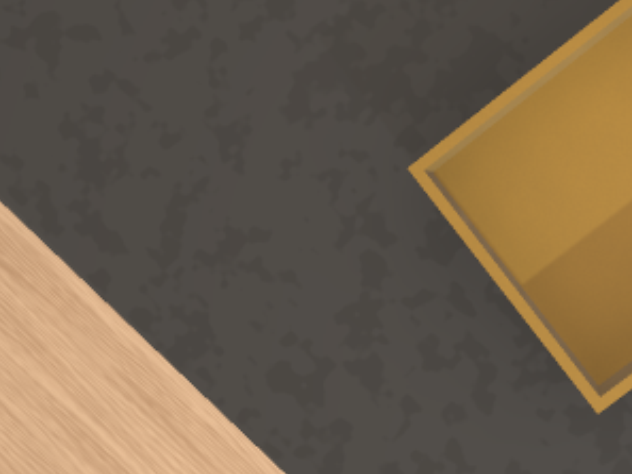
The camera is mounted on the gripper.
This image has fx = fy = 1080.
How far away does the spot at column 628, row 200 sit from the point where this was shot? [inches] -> 10.1
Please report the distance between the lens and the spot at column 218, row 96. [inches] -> 11.2
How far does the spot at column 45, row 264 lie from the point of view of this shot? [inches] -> 48.0
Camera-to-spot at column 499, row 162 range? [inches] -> 10.4
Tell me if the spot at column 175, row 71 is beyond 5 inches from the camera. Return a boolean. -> true
